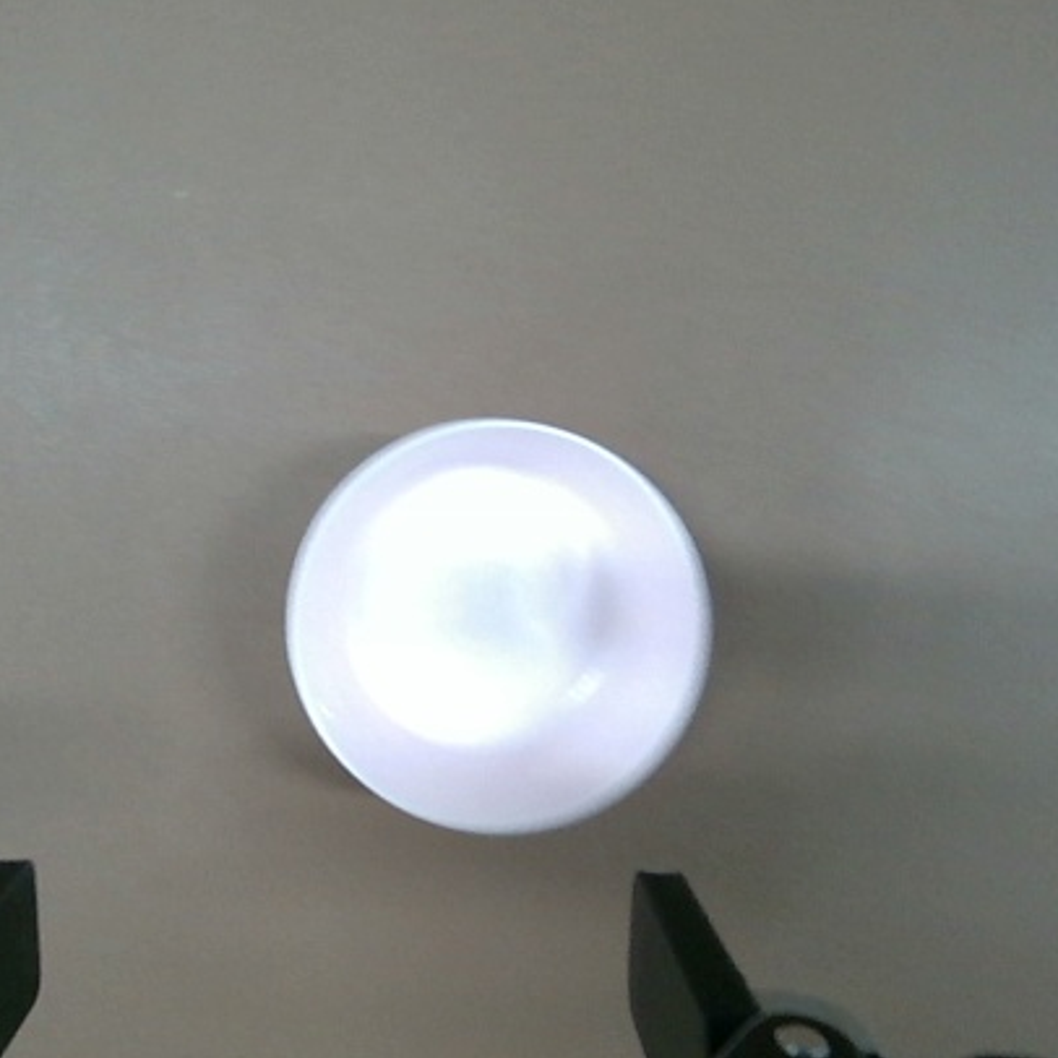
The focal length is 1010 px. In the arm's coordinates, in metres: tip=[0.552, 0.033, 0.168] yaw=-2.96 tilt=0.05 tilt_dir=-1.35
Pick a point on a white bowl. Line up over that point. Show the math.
White bowl: at (499, 595)
Going straight down, the gripper lands at: (369, 729)
Offset right in the picture ≈ 0.043 m
Offset up in the picture ≈ 0.041 m
Picture right, in the arm's axes = (cos(yaw), sin(yaw)) = (cos(-2.96), sin(-2.96)) = (-0.984, -0.181)
Picture up, in the arm's axes = (-sin(yaw), cos(yaw)) = (0.181, -0.984)
Move = offset right * picture right + offset up * picture up = 0.043 * (-0.984, -0.181) + 0.041 * (0.181, -0.984) = (-0.035, -0.048) m
New position = tip + move = (0.552, 0.033) + (-0.035, -0.048) = (0.517, -0.015) m
Length of the move = sqrt((-0.035)^2 + (-0.048)^2) = 0.059 m
Lined up already (within 0.02 m)? 0.059 >= 0.02, so no
